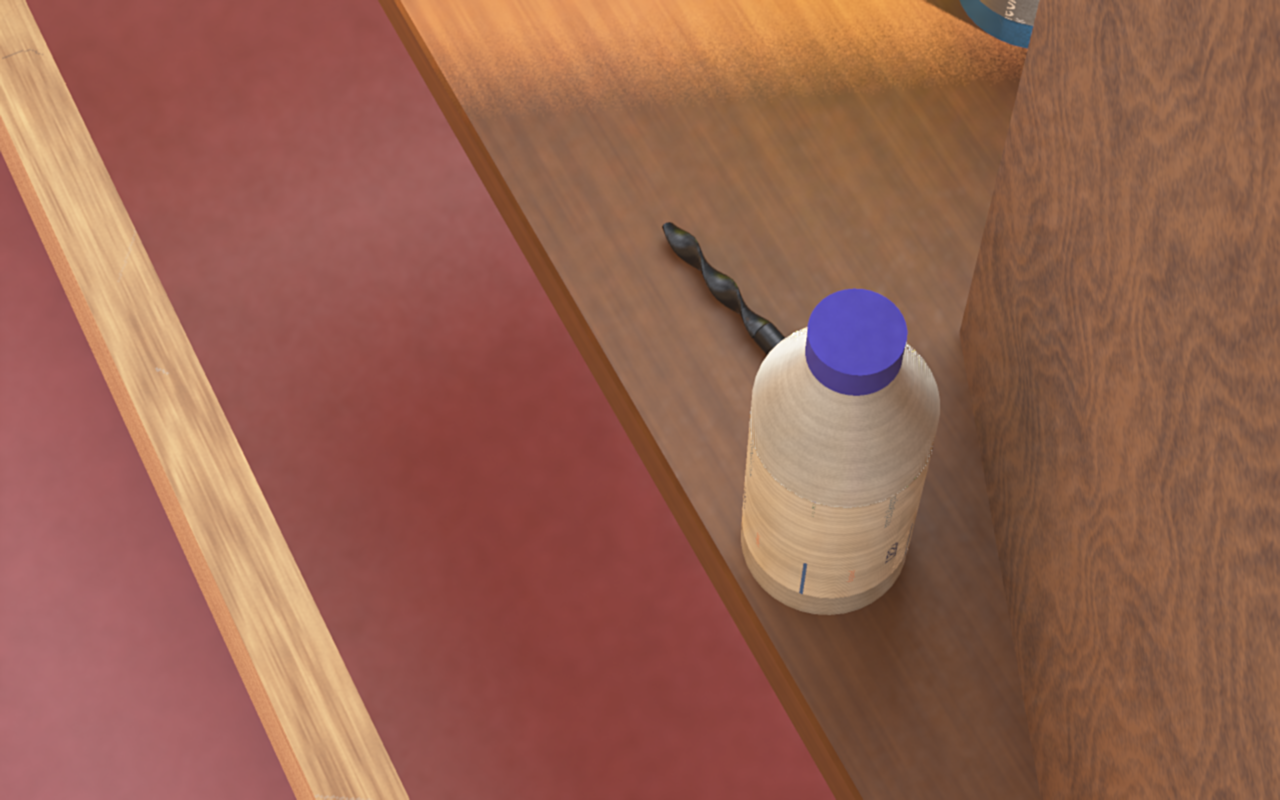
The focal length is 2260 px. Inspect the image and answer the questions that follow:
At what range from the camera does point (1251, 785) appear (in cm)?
52.1

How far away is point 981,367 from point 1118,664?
0.630ft

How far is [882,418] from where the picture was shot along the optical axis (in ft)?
2.277

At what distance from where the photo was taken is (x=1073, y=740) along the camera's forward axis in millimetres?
707

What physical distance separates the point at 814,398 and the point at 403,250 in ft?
4.189

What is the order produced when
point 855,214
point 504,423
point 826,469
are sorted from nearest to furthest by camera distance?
1. point 826,469
2. point 855,214
3. point 504,423

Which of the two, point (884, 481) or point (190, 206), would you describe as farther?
point (190, 206)

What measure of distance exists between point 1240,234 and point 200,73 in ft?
5.372

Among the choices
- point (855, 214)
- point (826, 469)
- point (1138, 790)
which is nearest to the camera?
point (1138, 790)

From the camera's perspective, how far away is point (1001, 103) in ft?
2.949

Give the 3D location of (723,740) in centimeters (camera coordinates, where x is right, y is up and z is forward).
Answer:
(6.4, -26.0, 172.9)

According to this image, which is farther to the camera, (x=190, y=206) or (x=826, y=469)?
(x=190, y=206)

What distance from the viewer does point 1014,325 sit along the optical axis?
29.41 inches

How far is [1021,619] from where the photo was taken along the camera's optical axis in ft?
2.539

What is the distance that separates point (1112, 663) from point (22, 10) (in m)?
0.366

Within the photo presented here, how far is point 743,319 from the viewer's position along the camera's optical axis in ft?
2.769

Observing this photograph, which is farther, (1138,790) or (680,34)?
(680,34)

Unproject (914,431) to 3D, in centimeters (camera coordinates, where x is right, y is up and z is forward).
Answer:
(8.6, -1.0, 70.4)

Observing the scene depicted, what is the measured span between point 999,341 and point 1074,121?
14.5cm

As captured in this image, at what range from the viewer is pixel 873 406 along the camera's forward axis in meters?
0.690

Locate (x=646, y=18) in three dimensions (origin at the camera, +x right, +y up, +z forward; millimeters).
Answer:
(3, 155, 920)

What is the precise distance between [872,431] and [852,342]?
0.033 meters

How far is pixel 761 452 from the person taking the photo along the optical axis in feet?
2.367
